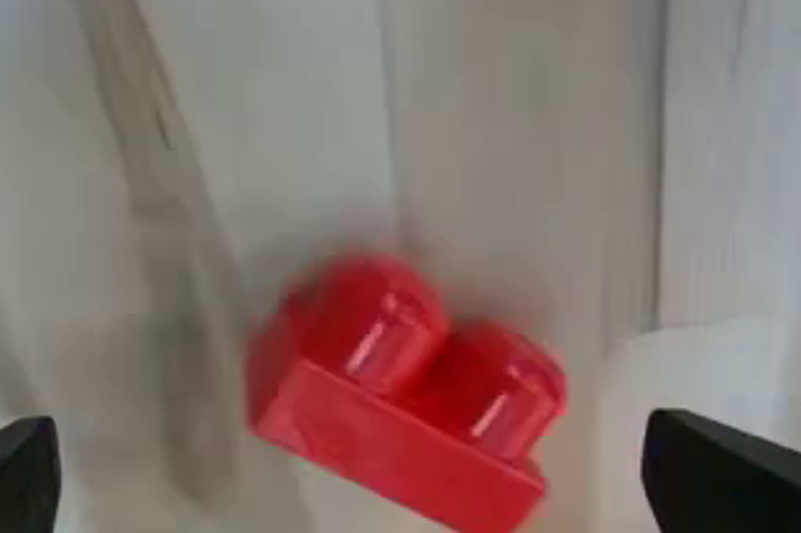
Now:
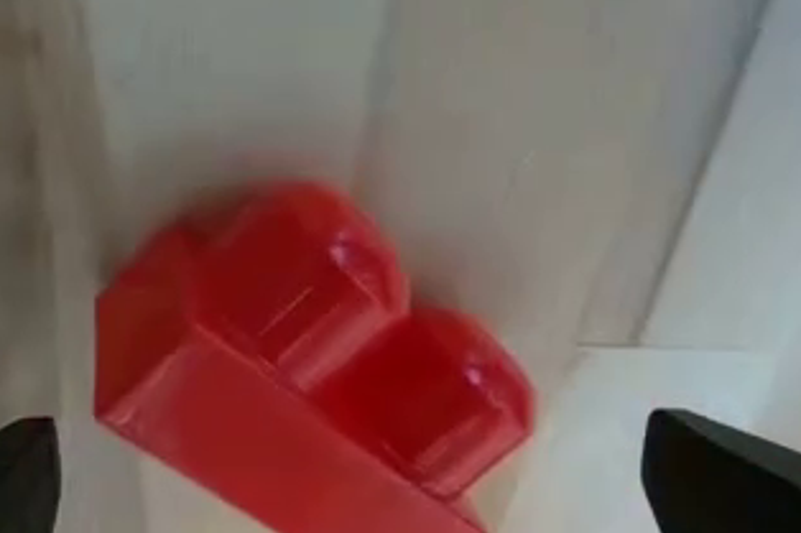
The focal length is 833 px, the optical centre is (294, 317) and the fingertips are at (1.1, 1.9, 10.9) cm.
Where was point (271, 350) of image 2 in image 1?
[357, 372]
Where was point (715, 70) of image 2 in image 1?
[643, 105]
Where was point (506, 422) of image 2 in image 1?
[543, 400]
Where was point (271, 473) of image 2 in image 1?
[370, 450]
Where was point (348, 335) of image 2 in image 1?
[407, 354]
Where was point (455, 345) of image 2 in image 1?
[493, 350]
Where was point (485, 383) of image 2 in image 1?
[522, 375]
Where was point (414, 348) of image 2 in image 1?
[459, 352]
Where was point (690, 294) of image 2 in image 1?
[686, 282]
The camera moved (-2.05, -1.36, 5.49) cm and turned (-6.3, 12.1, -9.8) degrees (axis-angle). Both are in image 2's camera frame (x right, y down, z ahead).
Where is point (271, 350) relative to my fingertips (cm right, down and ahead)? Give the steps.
Same point in image 1: (357, 372)
Lens distortion: small
Corrected for the turn = (357, 372) rotated by (6.3, -12.1, 9.8) degrees = (178, 275)
Parallax in x = 178 - 271 = -93 px
Pixels from centre = 178 - 294 = -116 px
Depth = (focal length × move right - pixels from centre × move ahead) / parallax = (833 × (-2.05) - (-116) × 5.49) / (-93) = (-1707.65 - (-636.84)) / (-93) = -1070.81 / (-93) = 11.5 cm
Right of the camera = (x - centre x) × depth / focal length = (271 - 294) × 11.5 / 833 = -0.3 cm
Down from the camera = (y - centre y) × depth / focal length = (350 - 317) × 11.5 / 833 = 0.5 cm
From the fingertips = (right, down, depth) - fingertips = (-0.3, 0.5, 11.5) - (1.1, 1.9, 10.9) = (-1.4, -1.4, 0.6) cm
Between the fingers? maybe
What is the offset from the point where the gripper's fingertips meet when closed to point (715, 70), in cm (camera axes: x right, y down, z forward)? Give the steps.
Same point in image 1: (643, 105)
Lens distortion: small
Corrected for the turn = (643, 105) rotated by (6.3, -12.1, 9.8) degrees = (495, 69)
Parallax in x = 495 - 715 = -220 px
Pixels from centre = 495 - 294 = 201 px
Depth = (focal length × move right - pixels from centre × move ahead) / parallax = (833 × (-2.05) - 201 × 5.49) / (-220) = (-1707.65 - 1103.49) / (-220) = -2811.14 / (-220) = 12.8 cm
Right of the camera = (x - centre x) × depth / focal length = (715 - 294) × 12.8 / 833 = 6.5 cm
Down from the camera = (y - centre y) × depth / focal length = (70 - 317) × 12.8 / 833 = -3.8 cm
From the fingertips = (right, down, depth) - fingertips = (6.5, -3.8, 12.8) - (1.1, 1.9, 10.9) = (5.4, -5.7, 1.9) cm
Between the fingers? no
